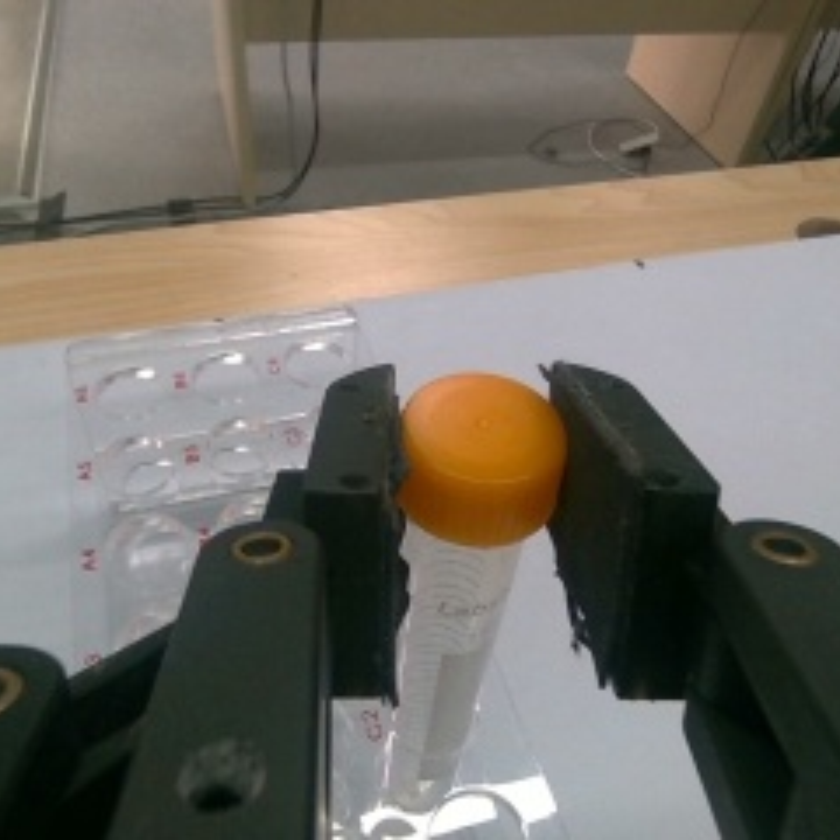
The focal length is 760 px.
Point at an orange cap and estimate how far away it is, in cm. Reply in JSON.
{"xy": [481, 428], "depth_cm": 9.8}
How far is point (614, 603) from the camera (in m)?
0.080
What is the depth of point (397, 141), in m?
1.773
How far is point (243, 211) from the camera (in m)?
1.553
